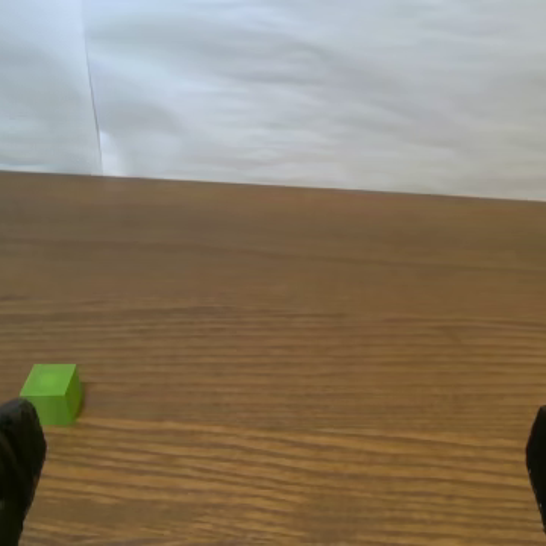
fingers to the small green cube how far
Use cm.
=> 23.8cm
